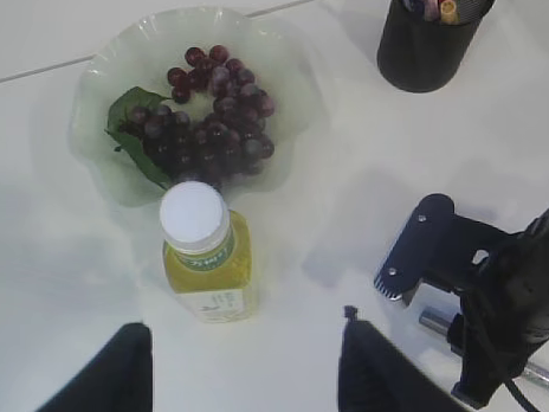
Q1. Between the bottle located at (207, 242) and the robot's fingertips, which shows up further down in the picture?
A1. the robot's fingertips

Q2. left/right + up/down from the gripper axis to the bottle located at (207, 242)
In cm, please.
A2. left: 1.9 centimeters and down: 6.3 centimeters

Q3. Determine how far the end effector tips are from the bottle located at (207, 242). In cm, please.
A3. about 21.2 centimeters

